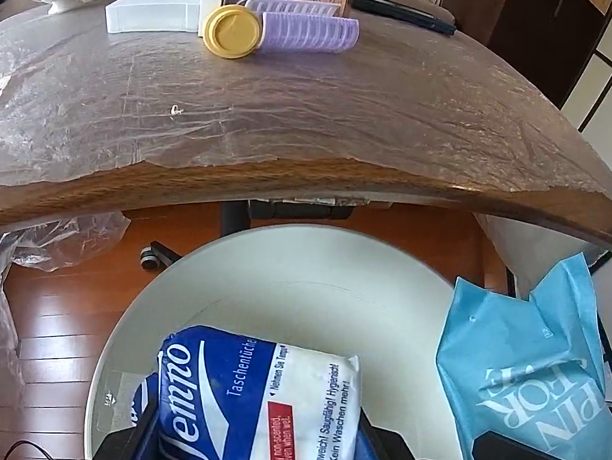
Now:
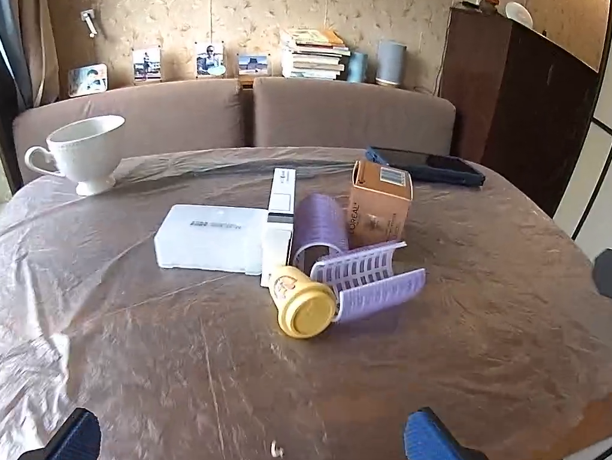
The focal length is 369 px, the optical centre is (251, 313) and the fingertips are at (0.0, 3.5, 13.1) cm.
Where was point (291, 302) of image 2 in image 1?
[214, 16]
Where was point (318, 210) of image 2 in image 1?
out of view
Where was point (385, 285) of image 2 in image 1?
[314, 19]
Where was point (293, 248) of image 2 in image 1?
out of view
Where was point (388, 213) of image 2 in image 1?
out of view
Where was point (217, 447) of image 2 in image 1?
[118, 113]
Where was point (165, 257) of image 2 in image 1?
[114, 25]
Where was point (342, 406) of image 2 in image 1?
[256, 95]
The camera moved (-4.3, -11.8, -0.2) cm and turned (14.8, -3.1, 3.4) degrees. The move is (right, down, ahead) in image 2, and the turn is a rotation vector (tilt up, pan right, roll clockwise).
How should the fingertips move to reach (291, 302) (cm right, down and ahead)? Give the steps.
Match in image 1: (214, 16)
Lens distortion: too large to triangulate
Depth by eye ≈ 20.6 cm
Right of the camera = (x − centre x) × depth ÷ focal length = (291 − 251) × 20.6 ÷ 369 = 2.2 cm
Down from the camera = (y − centre y) × depth ÷ focal length = (302 − 313) × 20.6 ÷ 369 = -0.6 cm
From the fingertips = (right, down, depth) − fingertips = (2.2, -0.6, 20.6) − (0.0, 3.5, 13.1) = (2.2, -4.1, 7.5) cm
Between the fingers? no
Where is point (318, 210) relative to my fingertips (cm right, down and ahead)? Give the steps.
Match in image 1: out of view, so can't triangulate
Depth by eye ≈ 26.8 cm
Right of the camera ≈ 5.1 cm
Down from the camera ≈ -7.8 cm
From the fingertips = (right, down, depth) − fingertips = (5.1, -7.8, 26.8) − (0.0, 3.5, 13.1) = (5.1, -11.3, 13.7) cm
Between the fingers? no
